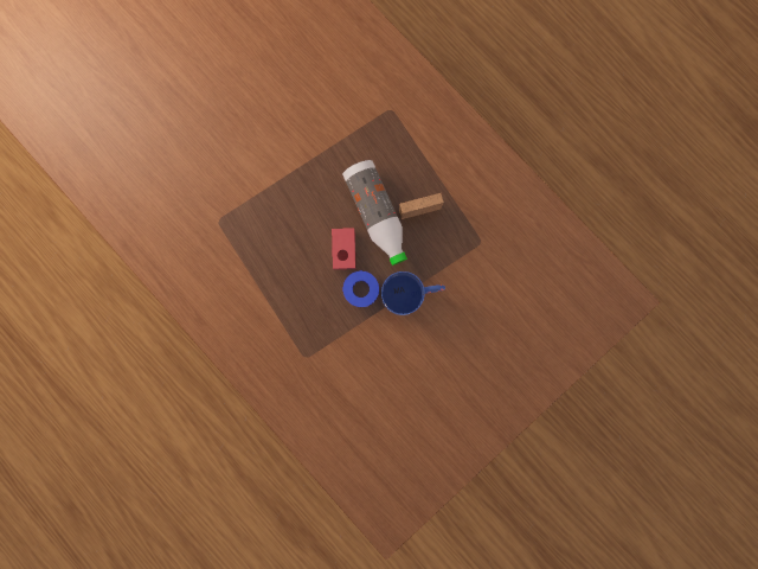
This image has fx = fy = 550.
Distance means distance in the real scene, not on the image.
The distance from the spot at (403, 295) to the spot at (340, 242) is 152 mm.
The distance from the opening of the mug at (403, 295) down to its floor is 59 mm.
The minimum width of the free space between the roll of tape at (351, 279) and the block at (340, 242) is 7 mm.
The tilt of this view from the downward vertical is 4 deg.
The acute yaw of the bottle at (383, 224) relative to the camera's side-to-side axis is 66 deg.
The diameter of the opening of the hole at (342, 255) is 21 mm.
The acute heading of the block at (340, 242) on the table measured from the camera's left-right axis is 88 deg.
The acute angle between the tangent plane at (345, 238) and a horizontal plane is 0 deg.
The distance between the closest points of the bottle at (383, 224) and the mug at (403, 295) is 18 mm.
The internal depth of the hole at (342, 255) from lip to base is 17 mm.
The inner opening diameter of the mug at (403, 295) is 73 mm.
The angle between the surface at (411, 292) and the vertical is 90 deg.
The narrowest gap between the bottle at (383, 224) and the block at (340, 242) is 21 mm.
